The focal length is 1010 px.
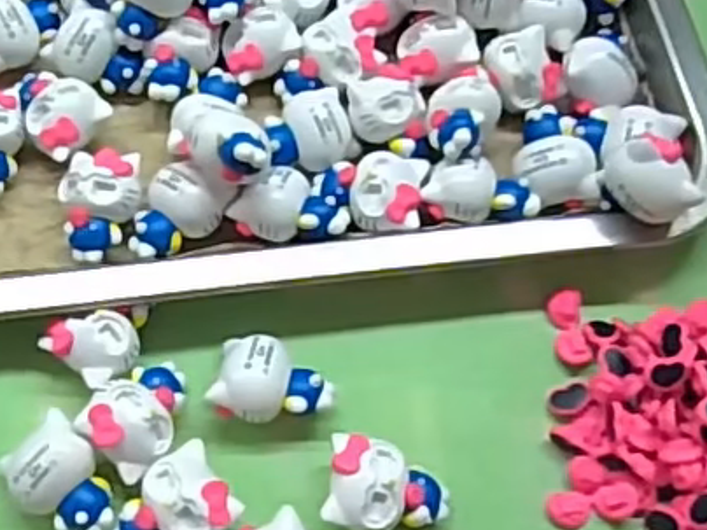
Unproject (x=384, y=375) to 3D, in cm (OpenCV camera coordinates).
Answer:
(0.8, 3.3, 30.7)

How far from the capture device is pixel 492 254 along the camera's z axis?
0.314 metres

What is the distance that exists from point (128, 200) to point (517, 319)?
124 millimetres

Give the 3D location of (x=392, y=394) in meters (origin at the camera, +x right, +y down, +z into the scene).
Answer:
(0.011, 0.038, 0.304)

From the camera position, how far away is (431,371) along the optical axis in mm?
309

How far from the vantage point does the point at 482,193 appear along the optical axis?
31.0 cm

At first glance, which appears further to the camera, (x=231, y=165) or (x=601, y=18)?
(x=601, y=18)

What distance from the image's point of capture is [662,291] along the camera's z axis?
325 mm

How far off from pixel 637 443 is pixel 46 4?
0.763 feet

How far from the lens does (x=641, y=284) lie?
325mm

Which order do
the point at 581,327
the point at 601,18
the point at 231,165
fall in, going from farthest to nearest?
the point at 601,18 > the point at 581,327 > the point at 231,165

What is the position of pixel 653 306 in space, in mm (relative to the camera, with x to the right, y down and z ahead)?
(90, 12, 322)

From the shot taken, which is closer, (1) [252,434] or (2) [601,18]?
(1) [252,434]

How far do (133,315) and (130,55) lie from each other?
91mm

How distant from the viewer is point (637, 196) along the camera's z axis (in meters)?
0.299

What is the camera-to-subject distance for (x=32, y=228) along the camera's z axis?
31.0 cm

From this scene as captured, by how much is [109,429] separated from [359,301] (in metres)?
0.085

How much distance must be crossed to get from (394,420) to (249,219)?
7.3cm

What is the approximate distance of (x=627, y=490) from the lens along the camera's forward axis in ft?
0.968

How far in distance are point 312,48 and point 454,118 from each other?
5.3cm

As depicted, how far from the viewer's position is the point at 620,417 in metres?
0.296

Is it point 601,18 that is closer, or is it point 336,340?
point 336,340

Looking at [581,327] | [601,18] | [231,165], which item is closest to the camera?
[231,165]
